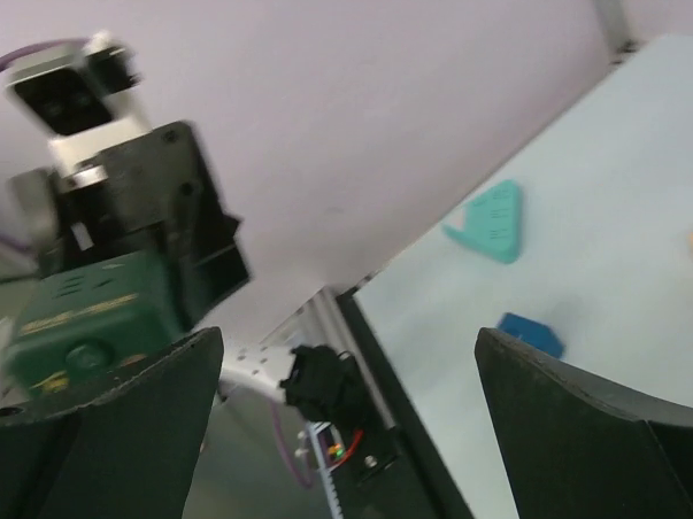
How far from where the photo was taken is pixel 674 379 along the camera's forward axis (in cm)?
44.3

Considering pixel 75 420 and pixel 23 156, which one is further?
pixel 23 156

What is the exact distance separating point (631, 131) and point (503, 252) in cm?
25.3

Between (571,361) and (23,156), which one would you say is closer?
(571,361)

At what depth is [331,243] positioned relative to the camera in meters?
0.904

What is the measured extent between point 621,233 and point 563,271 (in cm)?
8.3

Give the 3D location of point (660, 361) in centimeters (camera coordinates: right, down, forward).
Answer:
(32.7, 10.6, 46.0)

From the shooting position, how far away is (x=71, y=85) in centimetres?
26.4

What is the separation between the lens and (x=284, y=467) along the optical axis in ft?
2.264

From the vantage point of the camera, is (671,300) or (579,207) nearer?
(671,300)

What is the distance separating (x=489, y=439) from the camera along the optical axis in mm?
526

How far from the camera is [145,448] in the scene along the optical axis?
108mm

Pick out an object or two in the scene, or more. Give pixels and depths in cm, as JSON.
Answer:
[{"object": "plug", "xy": [82, 317], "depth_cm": 17.9}]

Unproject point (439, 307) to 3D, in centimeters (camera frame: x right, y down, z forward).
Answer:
(14.1, 7.2, 68.2)

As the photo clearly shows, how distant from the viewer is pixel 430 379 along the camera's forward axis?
24.48 inches

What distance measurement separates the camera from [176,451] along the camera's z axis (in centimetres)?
12.5

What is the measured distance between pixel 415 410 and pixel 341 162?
0.445 metres

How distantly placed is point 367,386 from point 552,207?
376 mm
